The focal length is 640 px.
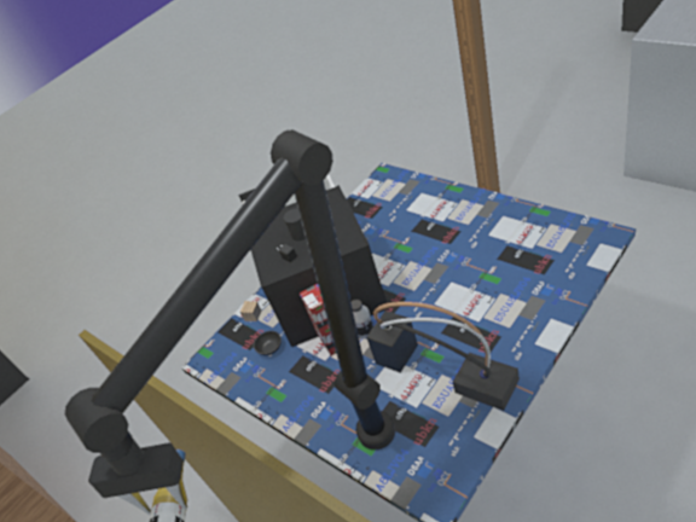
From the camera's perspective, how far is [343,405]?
1564 mm

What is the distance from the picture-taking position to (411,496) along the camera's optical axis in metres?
1.36

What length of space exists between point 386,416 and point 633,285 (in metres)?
1.53

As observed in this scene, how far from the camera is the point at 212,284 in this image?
954 mm

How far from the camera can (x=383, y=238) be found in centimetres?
195.1

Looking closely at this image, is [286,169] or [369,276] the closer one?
[286,169]

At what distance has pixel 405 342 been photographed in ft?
5.14

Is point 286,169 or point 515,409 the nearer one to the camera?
point 286,169

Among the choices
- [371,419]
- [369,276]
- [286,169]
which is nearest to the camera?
[286,169]

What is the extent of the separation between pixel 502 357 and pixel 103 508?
172.7cm

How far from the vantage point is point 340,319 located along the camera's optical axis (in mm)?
1190

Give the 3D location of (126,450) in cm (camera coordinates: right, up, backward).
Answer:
(-33.8, -28.8, -97.7)

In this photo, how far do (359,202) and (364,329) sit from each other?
571mm

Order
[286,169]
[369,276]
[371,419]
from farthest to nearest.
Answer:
[369,276] > [371,419] > [286,169]

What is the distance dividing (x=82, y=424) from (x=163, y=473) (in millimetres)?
162

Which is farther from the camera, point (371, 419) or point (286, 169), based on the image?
point (371, 419)

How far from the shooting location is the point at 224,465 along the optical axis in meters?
1.49

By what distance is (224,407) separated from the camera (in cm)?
263.2

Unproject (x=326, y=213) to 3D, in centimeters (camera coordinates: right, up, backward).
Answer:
(-3.4, 7.8, -104.8)

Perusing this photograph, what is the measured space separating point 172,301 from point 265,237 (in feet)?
2.50

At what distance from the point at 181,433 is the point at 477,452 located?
2.310 feet

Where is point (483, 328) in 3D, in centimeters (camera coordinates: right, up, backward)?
(34.3, -16.9, -162.5)

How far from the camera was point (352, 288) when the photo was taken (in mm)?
1658
